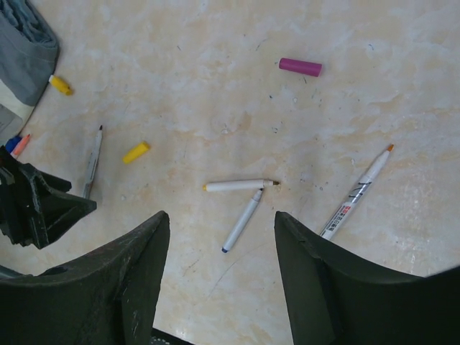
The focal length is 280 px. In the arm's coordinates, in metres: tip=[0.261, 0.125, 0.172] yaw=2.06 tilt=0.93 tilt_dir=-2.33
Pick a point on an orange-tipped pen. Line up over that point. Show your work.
Orange-tipped pen: at (356, 195)
Going straight down, the gripper lands at: (283, 193)
Gap right in the image ≈ 0.070 m
Gap up in the image ≈ 0.002 m
Image right, in the arm's axes = (cos(yaw), sin(yaw)) = (cos(2.06), sin(2.06)) = (-0.470, 0.883)
Image up, in the arm's axes = (-sin(yaw), cos(yaw)) = (-0.883, -0.470)
Move = gap right * image right + gap up * image up = 0.070 * (-0.470, 0.883) + 0.002 * (-0.883, -0.470) = (-0.035, 0.061) m
Goal = tip + move = (0.261, 0.125) + (-0.035, 0.061) = (0.226, 0.186) m
Length of the move = sqrt((-0.035)^2 + 0.061^2) = 0.070 m
Lined up before moving (within 0.02 m)? 0.070 >= 0.02, so no
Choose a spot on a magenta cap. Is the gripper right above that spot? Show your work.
Magenta cap: at (300, 67)
Going straight down, the gripper lands at: (283, 193)
Gap right in the image ≈ 0.020 m
Gap up in the image ≈ 0.125 m
Image right, in the arm's axes = (cos(yaw), sin(yaw)) = (cos(2.06), sin(2.06)) = (-0.470, 0.883)
Image up, in the arm's axes = (-sin(yaw), cos(yaw)) = (-0.883, -0.470)
Move = gap right * image right + gap up * image up = 0.020 * (-0.470, 0.883) + 0.125 * (-0.883, -0.470) = (-0.120, -0.041) m
Goal = tip + move = (0.261, 0.125) + (-0.120, -0.041) = (0.141, 0.084) m
Length of the move = sqrt((-0.120)^2 + (-0.041)^2) = 0.127 m
Lined up (within 0.02 m)? 0.127 >= 0.02, so no
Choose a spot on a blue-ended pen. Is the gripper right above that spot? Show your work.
Blue-ended pen: at (243, 219)
Going straight down, the gripper lands at: (283, 193)
Gap right in the image ≈ -0.042 m
Gap up in the image ≈ -0.028 m
Image right, in the arm's axes = (cos(yaw), sin(yaw)) = (cos(2.06), sin(2.06)) = (-0.470, 0.883)
Image up, in the arm's axes = (-sin(yaw), cos(yaw)) = (-0.883, -0.470)
Move = gap right * image right + gap up * image up = -0.042 * (-0.470, 0.883) + (-0.028) * (-0.883, -0.470) = (0.044, -0.024) m
Goal = tip + move = (0.261, 0.125) + (0.044, -0.024) = (0.305, 0.101) m
Length of the move = sqrt(0.044^2 + (-0.024)^2) = 0.050 m
Lined up (within 0.02 m)? 0.050 >= 0.02, so no
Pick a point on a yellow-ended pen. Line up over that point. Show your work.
Yellow-ended pen: at (236, 185)
Going straight down, the gripper lands at: (283, 193)
Gap right in the image ≈ -0.050 m
Gap up in the image ≈ 0.008 m
Image right, in the arm's axes = (cos(yaw), sin(yaw)) = (cos(2.06), sin(2.06)) = (-0.470, 0.883)
Image up, in the arm's axes = (-sin(yaw), cos(yaw)) = (-0.883, -0.470)
Move = gap right * image right + gap up * image up = -0.050 * (-0.470, 0.883) + 0.008 * (-0.883, -0.470) = (0.016, -0.048) m
Goal = tip + move = (0.261, 0.125) + (0.016, -0.048) = (0.277, 0.077) m
Length of the move = sqrt(0.016^2 + (-0.048)^2) = 0.051 m
Lined up before moving (within 0.02 m)? 0.051 >= 0.02, so no
